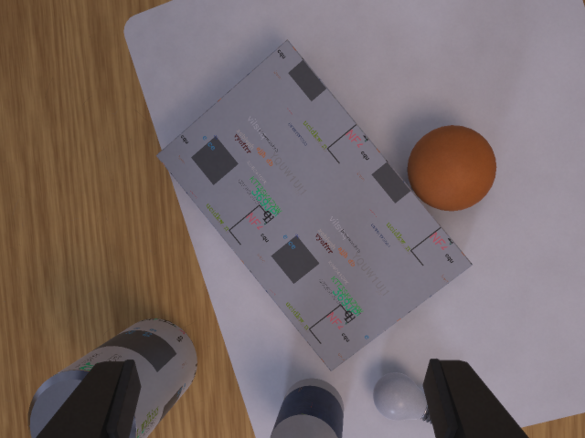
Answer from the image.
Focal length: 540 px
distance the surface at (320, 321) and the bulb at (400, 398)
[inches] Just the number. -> 3.0
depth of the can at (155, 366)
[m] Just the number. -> 0.348
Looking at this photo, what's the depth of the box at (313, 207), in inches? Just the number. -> 14.1
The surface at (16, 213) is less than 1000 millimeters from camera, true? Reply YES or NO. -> YES.
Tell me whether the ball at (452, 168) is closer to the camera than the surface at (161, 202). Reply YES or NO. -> YES.
